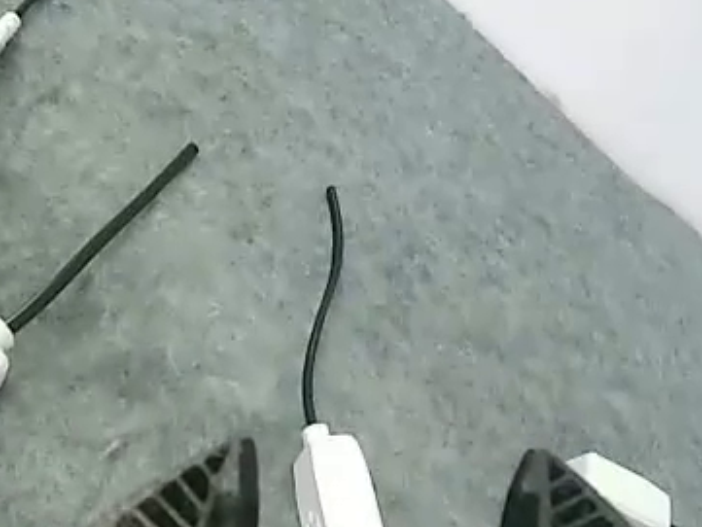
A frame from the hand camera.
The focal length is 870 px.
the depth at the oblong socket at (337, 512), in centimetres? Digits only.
30.4
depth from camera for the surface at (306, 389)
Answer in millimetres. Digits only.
340
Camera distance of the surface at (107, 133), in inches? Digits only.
14.3
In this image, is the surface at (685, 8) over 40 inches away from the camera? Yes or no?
no
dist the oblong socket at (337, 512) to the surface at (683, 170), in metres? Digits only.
0.334
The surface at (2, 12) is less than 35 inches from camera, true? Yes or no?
yes
